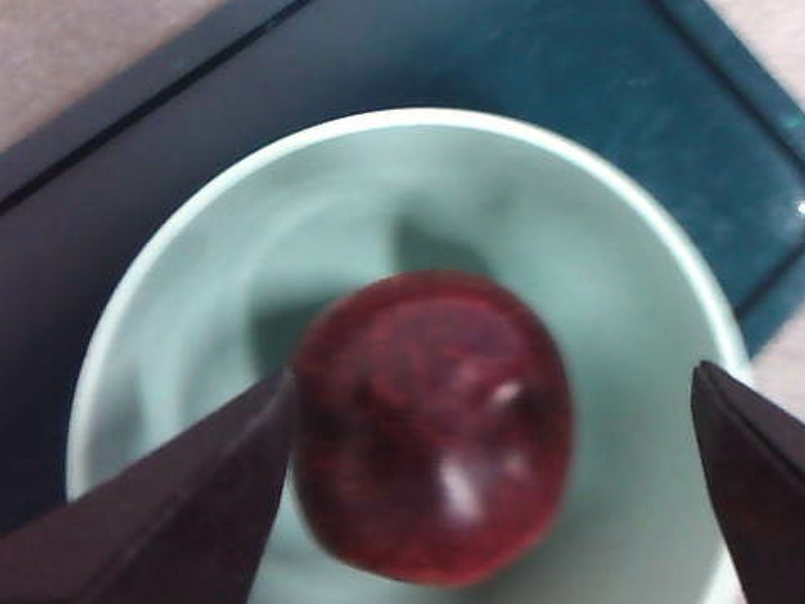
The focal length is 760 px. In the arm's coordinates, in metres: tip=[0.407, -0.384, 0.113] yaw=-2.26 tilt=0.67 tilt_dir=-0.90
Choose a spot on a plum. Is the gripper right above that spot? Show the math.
Plum: at (436, 427)
Going straight down, the gripper lands at: (484, 394)
Error right in the picture ≈ -0.009 m
Error up in the picture ≈ -0.006 m
Picture right, in the arm's axes = (cos(yaw), sin(yaw)) = (cos(-2.26), sin(-2.26)) = (-0.636, -0.772)
Picture up, in the arm's axes = (-sin(yaw), cos(yaw)) = (0.772, -0.636)
Move = error right × picture right + error up × picture up = -0.009 × (-0.636, -0.772) + (-0.006) × (0.772, -0.636) = (0.001, 0.011) m
New position = tip + move = (0.407, -0.384) + (0.001, 0.011) = (0.408, -0.373) m
Length of the move = √(0.001² + 0.011²) = 0.011 m
Lined up (within 0.02 m)? 0.011 < 0.02, so yes
